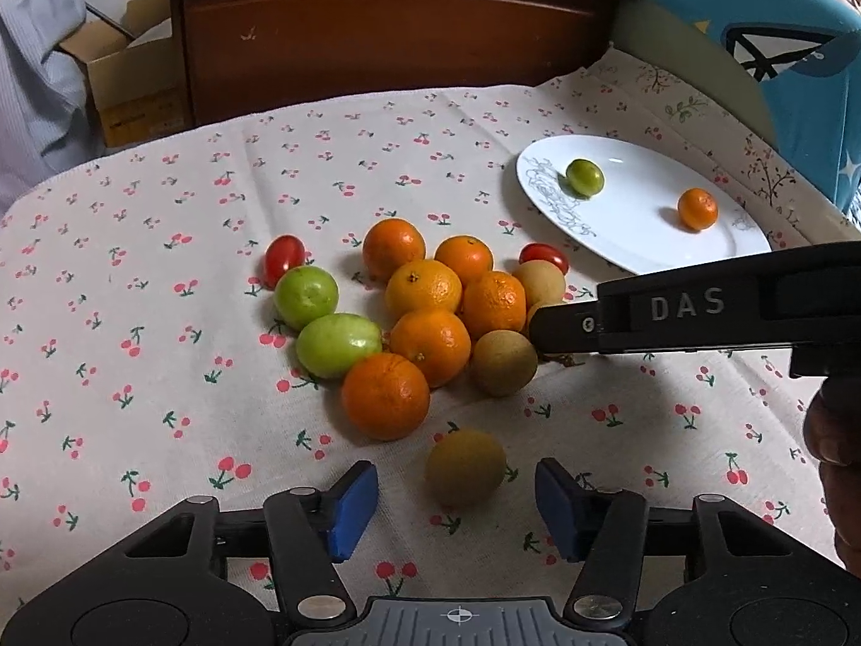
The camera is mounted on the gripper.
- Could you work out the distance between the blue cushion seen at (794, 66) and the cardboard box seen at (125, 78), in centimetres?
- Estimated: 67.4 centimetres.
- The lone brown fruit seen at (466, 468) or the cardboard box seen at (125, 78): which one is farther away from the camera?
- My answer is the cardboard box.
- How far is the wooden headboard seen at (391, 22) located from the lone brown fruit seen at (466, 468), in centimetres?
- approx 41.2 centimetres
- will need to grip the lone brown fruit seen at (466, 468), how wide is it
Report lengths in centimetres.
- I'd say 3.1 centimetres.
- Given the blue cushion seen at (794, 66) and the wooden headboard seen at (391, 22), return the one closer to the camera.
- The blue cushion, by the look of it.
